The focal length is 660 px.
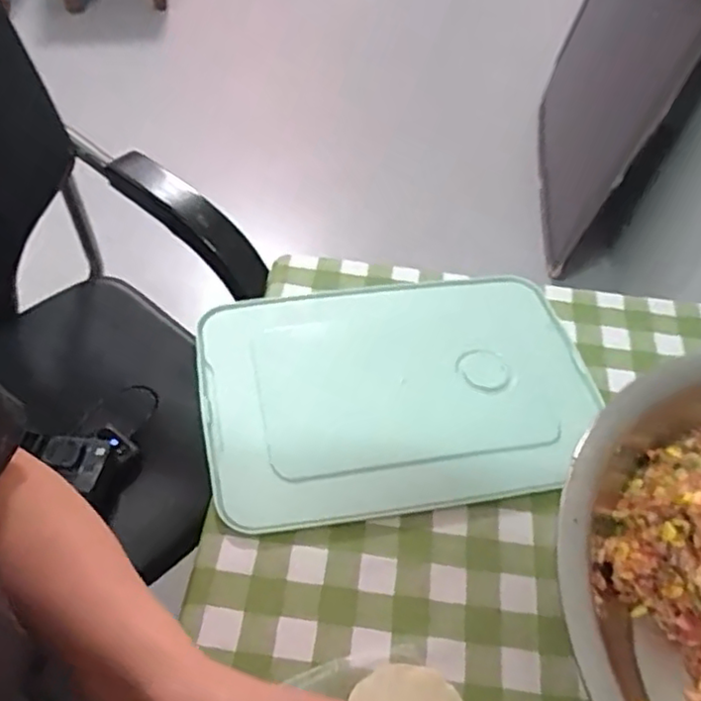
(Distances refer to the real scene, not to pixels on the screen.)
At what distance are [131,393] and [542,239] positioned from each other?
6.170 feet

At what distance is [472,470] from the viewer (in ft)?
1.56

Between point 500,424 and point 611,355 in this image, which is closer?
point 500,424

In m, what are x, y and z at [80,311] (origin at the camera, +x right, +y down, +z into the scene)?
(-0.416, -0.053, 1.038)

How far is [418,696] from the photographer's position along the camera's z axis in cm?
36.8

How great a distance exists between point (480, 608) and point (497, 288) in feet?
0.99

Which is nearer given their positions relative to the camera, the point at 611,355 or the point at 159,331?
the point at 611,355

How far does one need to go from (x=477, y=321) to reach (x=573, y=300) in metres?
0.12

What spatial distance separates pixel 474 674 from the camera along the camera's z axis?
1.250 ft

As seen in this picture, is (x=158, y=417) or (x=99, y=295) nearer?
(x=158, y=417)

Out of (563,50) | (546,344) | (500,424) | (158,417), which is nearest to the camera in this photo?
(500,424)

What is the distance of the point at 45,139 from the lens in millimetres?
956

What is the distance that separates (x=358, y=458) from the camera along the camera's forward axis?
0.48m

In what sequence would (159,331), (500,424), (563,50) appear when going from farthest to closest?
(563,50), (159,331), (500,424)

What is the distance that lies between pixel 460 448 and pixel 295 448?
123mm

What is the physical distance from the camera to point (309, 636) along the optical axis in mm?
392

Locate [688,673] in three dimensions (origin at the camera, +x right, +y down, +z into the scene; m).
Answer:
(0.214, 0.205, 0.390)

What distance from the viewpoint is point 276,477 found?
1.519 feet

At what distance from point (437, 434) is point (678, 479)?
0.550 feet

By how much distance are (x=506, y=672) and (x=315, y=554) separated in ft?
0.47

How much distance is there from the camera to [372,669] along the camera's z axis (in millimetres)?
376

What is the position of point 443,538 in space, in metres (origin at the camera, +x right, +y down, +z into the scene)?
(0.064, 0.132, 0.443)

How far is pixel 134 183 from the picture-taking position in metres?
0.88
